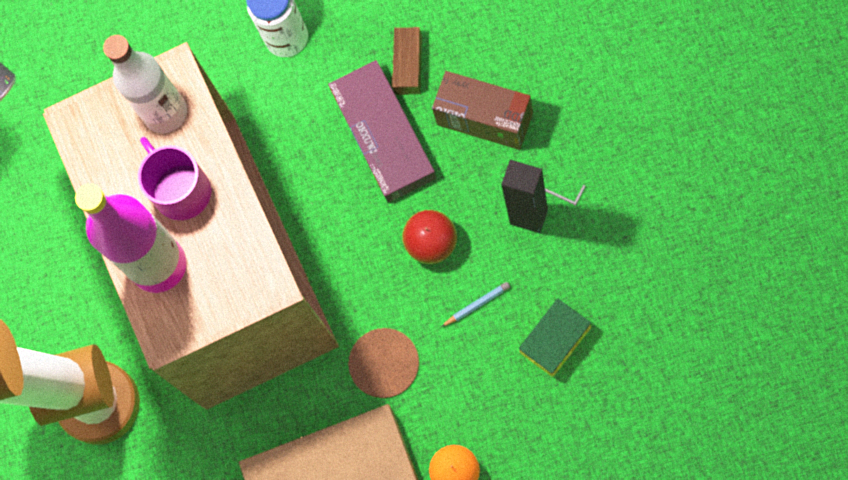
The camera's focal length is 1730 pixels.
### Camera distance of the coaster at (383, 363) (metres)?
2.45 m.

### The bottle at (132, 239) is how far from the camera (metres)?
2.02 m.

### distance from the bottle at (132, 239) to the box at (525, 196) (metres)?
0.56 m.

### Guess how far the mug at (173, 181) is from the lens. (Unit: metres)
2.25 m.

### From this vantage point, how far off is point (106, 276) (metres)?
2.54 m.

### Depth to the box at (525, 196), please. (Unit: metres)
2.32 m.

